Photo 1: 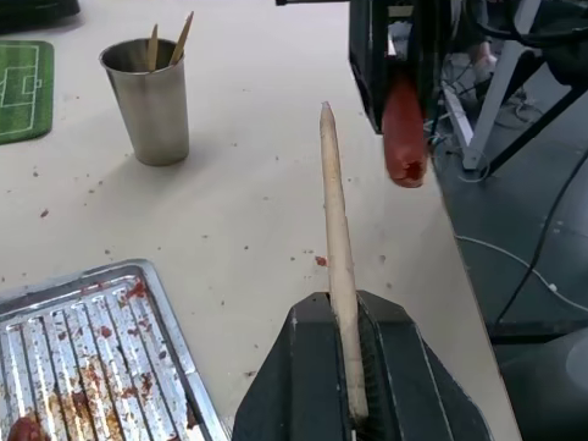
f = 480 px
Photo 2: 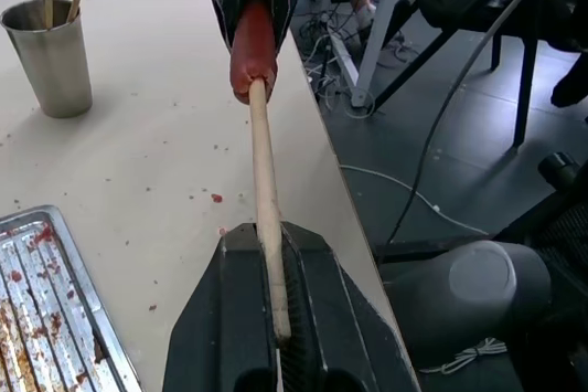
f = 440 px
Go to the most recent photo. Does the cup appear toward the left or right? left
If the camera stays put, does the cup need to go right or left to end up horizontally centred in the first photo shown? right
